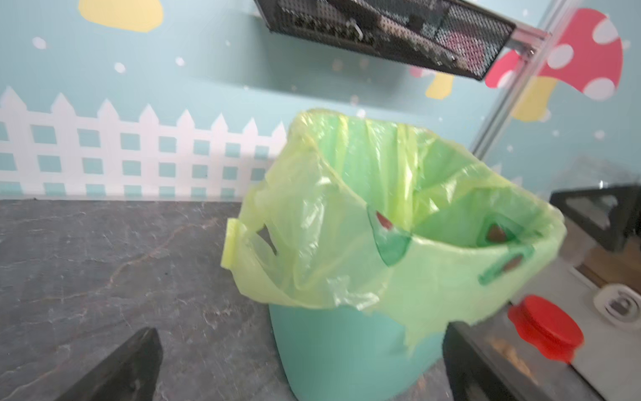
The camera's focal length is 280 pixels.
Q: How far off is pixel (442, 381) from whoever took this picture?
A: about 40.6 centimeters
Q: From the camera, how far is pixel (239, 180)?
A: about 59.7 centimeters
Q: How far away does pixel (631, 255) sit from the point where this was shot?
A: about 44.3 centimeters
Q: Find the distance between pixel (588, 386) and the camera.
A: about 48.1 centimeters
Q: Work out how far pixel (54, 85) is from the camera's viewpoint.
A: about 38.4 centimeters
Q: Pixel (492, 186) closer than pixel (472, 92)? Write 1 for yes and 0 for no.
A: 1
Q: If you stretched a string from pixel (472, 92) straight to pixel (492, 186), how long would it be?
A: about 51.7 centimeters
